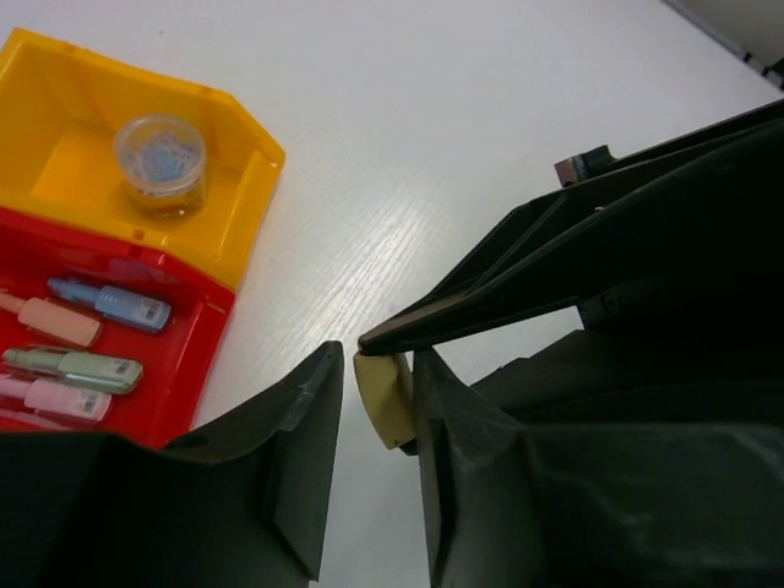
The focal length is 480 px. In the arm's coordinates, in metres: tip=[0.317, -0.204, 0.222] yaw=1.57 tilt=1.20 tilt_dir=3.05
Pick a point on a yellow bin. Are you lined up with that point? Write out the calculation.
Yellow bin: pixel (69, 97)
Going straight down, the gripper lands at: (376, 353)
Error right in the picture ≈ -0.194 m
Error up in the picture ≈ 0.213 m
Picture right, in the arm's axes = (cos(yaw), sin(yaw)) = (cos(1.57), sin(1.57)) = (0.001, 1.000)
Picture up, in the arm's axes = (-sin(yaw), cos(yaw)) = (-1.000, 0.001)
Move = error right * picture right + error up * picture up = -0.194 * (0.001, 1.000) + 0.213 * (-1.000, 0.001) = (-0.213, -0.194) m
Goal = tip + move = (0.317, -0.204) + (-0.213, -0.194) = (0.104, -0.398) m
Distance to move = sqrt((-0.213)^2 + (-0.194)^2) = 0.288 m
Lined up (within 0.02 m)? 0.288 >= 0.02, so no
